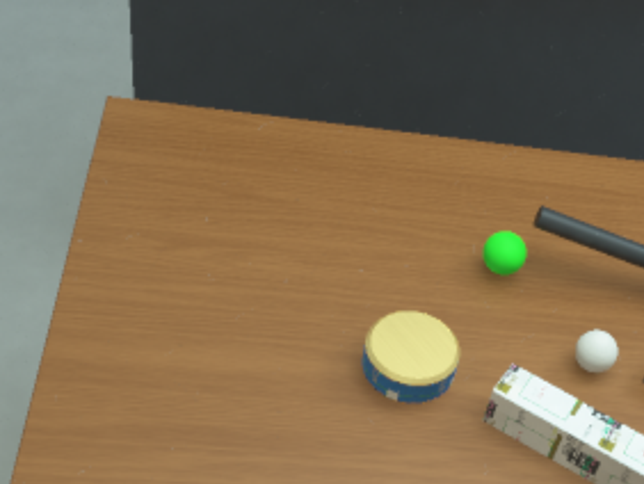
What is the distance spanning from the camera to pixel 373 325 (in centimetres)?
103.2

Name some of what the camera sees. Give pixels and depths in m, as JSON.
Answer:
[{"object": "can", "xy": [409, 357], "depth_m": 1.006}]

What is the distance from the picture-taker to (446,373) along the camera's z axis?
1.00 metres

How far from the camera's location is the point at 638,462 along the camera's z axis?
3.066 feet

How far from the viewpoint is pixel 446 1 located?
1.42 meters

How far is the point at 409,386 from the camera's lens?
993 mm

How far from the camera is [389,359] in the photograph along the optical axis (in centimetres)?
100.3
